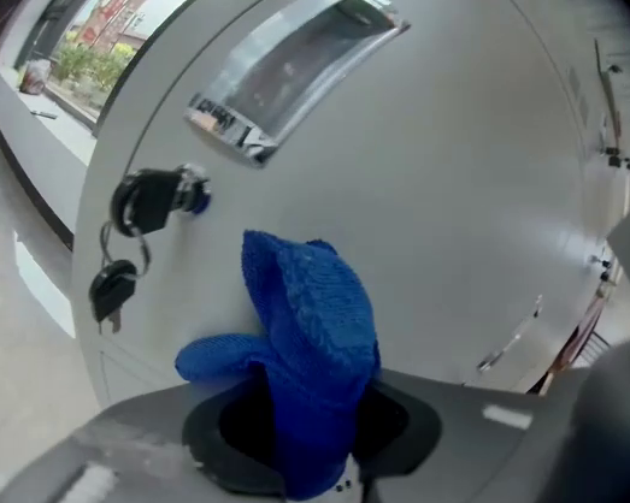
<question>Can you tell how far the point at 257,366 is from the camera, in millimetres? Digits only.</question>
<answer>71</answer>
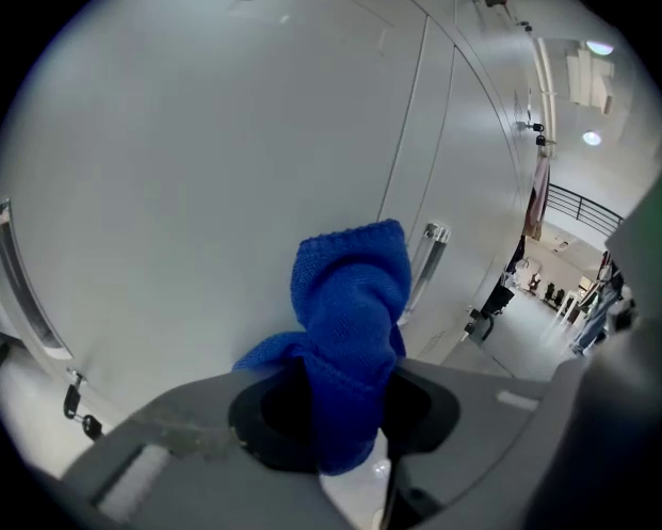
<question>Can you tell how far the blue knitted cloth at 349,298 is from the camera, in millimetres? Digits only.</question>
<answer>69</answer>
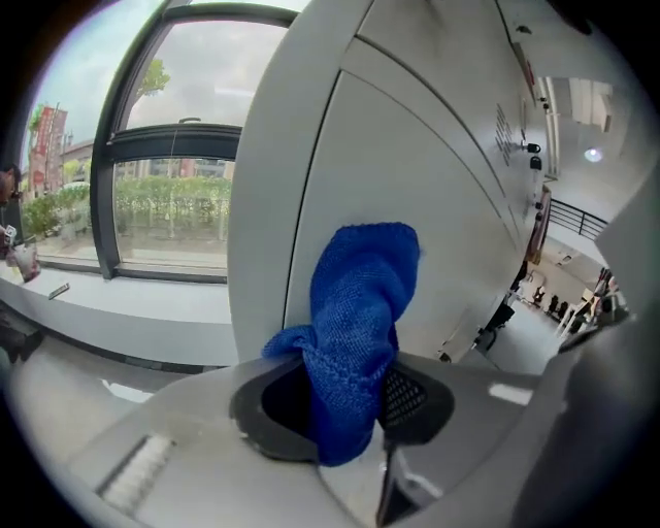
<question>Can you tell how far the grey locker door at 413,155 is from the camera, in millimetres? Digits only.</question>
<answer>91</answer>
